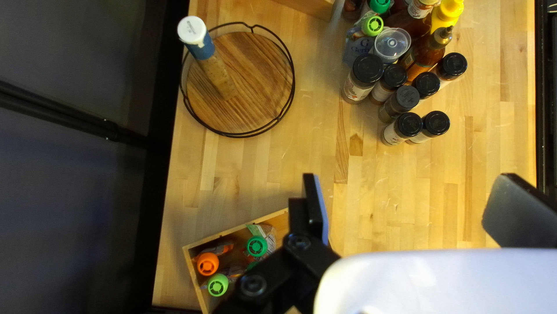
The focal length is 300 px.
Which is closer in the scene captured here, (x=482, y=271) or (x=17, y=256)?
(x=482, y=271)

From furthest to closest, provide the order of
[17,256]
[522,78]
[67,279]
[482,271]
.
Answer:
[522,78], [67,279], [17,256], [482,271]

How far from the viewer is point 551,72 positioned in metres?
0.641

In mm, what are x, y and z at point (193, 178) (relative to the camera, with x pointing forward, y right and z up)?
(655, -180, -33)

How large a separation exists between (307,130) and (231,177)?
0.631 feet

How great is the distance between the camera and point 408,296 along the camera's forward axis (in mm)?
69

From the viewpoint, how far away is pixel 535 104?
0.641 meters

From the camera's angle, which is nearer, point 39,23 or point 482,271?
point 482,271

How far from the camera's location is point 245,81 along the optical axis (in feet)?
2.122

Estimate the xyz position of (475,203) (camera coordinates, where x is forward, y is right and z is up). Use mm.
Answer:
(623, 407, -84)

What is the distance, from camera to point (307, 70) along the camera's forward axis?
67.1cm

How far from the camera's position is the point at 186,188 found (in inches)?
25.72

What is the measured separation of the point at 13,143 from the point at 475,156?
83.9cm

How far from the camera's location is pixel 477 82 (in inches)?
25.61

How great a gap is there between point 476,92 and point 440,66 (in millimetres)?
157

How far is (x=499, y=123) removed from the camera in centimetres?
63.9

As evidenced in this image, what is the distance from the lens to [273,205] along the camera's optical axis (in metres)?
0.641

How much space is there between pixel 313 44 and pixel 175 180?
425mm

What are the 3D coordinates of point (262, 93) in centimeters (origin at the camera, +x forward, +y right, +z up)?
(64.3, -3.0, 14.6)

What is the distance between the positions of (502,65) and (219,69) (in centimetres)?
59.8

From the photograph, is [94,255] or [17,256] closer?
[17,256]

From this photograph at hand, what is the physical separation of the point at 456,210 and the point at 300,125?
0.364 metres

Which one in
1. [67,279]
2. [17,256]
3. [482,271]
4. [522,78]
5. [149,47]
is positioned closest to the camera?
[482,271]
